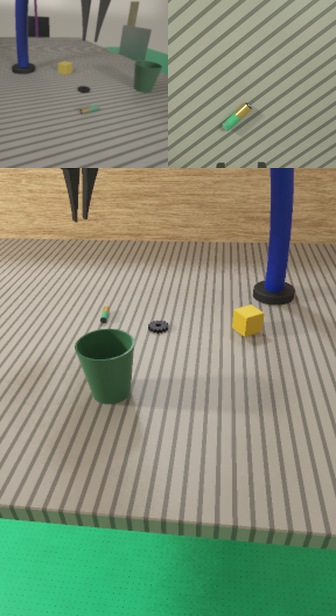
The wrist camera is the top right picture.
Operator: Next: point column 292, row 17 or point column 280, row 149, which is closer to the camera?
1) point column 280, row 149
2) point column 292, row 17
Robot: 2
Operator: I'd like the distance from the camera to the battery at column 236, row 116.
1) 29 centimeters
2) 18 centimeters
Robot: 1
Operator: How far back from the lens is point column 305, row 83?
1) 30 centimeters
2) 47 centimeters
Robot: 1
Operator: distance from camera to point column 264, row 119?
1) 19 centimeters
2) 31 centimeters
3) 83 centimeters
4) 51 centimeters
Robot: 2
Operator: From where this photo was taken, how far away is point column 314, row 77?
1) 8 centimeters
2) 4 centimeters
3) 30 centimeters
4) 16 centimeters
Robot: 3
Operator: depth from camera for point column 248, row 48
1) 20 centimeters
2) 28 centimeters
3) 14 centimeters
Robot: 2
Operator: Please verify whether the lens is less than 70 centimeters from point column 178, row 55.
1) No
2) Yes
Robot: 2
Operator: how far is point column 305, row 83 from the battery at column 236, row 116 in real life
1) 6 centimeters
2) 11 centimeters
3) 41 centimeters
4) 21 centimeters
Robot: 2
